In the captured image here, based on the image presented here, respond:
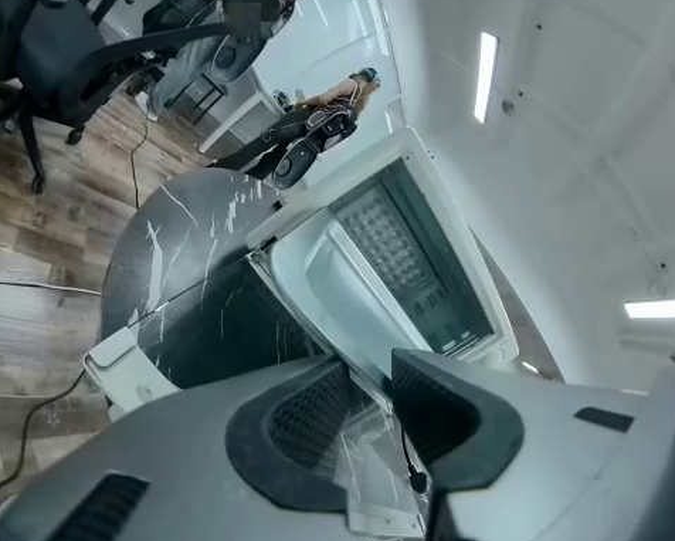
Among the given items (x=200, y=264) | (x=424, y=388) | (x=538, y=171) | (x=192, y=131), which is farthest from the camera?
(x=538, y=171)

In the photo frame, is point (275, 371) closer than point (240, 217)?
Yes

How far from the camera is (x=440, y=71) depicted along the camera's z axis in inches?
87.91

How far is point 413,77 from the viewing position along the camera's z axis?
2.371 metres

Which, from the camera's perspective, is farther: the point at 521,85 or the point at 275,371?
the point at 521,85

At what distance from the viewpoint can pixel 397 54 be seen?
2.007 meters

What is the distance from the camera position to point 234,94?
1769 millimetres

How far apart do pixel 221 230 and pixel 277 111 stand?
1767 millimetres

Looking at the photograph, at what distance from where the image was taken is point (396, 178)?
26.5 centimetres

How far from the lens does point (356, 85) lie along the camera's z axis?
122.9 cm

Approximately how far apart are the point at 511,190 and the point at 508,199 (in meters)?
0.151

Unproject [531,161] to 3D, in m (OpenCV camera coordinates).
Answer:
(2.847, -1.593, 2.181)

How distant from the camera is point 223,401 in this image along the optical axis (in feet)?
0.218

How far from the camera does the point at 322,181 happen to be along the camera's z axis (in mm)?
232

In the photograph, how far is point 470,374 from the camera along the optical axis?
2.91 inches

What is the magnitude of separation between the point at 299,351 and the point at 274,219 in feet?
0.561

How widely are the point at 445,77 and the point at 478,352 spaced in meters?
3.882

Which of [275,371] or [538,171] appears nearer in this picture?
[275,371]

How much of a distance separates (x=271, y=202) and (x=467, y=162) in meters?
3.990

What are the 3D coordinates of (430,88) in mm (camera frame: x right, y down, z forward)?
(1454, -2978, 2594)

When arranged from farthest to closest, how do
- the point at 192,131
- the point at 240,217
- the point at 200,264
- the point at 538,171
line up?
1. the point at 538,171
2. the point at 192,131
3. the point at 240,217
4. the point at 200,264

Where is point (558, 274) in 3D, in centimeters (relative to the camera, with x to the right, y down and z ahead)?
(340.9, 15.2, 235.2)

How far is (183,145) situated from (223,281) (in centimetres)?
181.6
